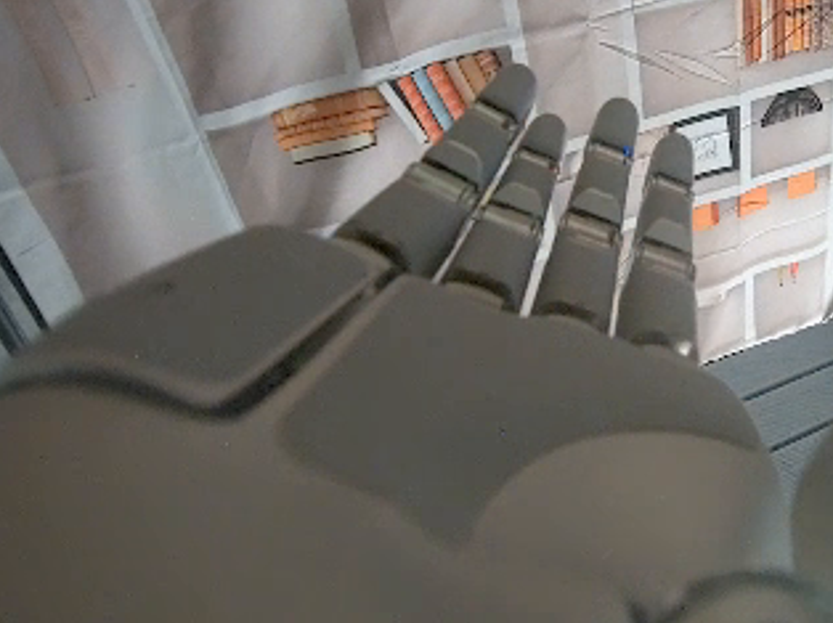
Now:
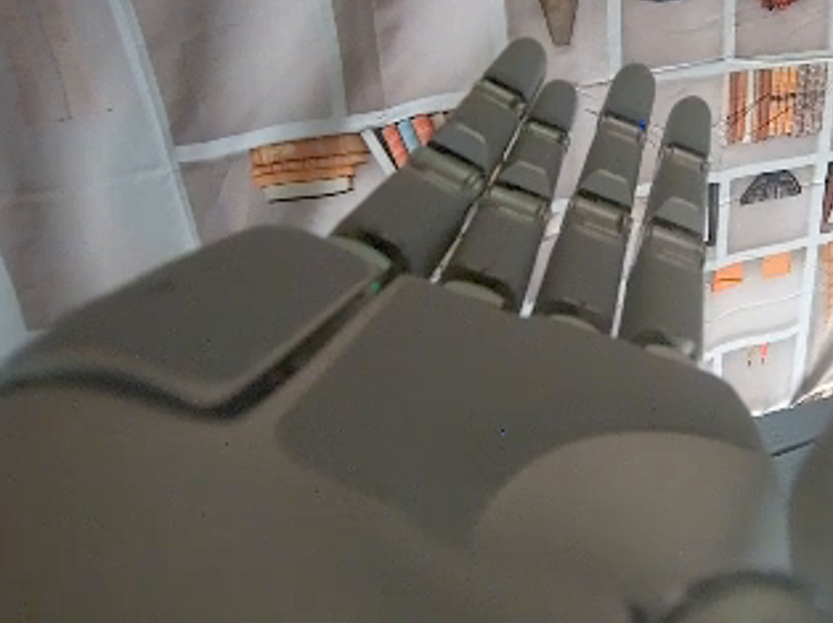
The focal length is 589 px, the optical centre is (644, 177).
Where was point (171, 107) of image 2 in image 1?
[189, 77]
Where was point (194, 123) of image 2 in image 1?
[214, 91]
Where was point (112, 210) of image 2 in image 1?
[149, 184]
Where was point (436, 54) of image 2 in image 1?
out of view
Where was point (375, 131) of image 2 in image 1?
[391, 83]
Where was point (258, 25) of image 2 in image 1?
out of view
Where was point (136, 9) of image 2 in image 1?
out of view
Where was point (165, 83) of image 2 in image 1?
[181, 53]
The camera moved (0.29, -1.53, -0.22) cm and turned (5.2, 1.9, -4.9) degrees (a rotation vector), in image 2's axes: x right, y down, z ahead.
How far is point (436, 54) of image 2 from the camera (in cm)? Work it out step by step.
In image 1: out of view, so can't triangulate
Estimated depth ≈ 70.3 cm
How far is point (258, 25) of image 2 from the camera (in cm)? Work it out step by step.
In image 1: out of view, so can't triangulate
Estimated depth ≈ 63.0 cm
